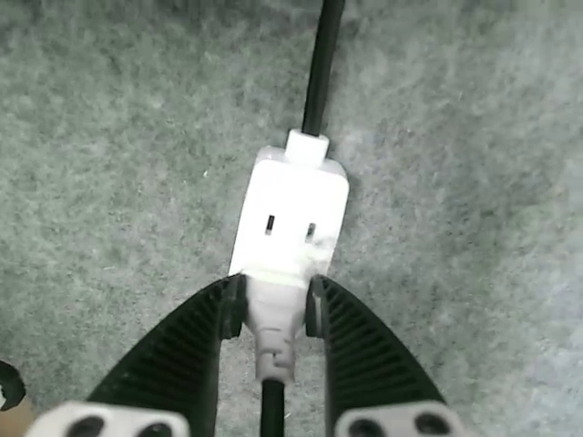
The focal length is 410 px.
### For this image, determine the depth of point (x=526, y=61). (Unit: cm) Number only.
11.7

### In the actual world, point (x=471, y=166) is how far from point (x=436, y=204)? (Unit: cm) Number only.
1.6

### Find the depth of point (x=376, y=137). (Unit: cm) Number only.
12.6

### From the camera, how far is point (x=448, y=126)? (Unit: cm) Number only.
12.5

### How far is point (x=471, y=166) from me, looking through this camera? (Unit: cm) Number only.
13.0

